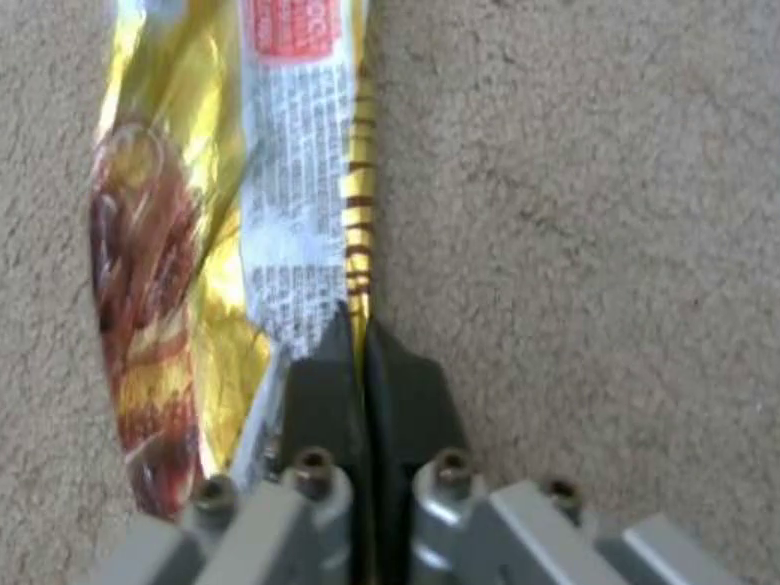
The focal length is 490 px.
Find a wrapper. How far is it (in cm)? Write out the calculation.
Location: (229, 208)
Edges: (91, 259), (370, 259)
Size in the image = 370 − 91 = 279 px
True size ≈ 7.8 cm
Distance = focal length × true size ÷ size in the image = 490 × 7.8 ÷ 279 = 13.7 cm
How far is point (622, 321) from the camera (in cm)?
12.3
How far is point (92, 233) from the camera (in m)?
0.139
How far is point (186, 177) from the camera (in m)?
0.139
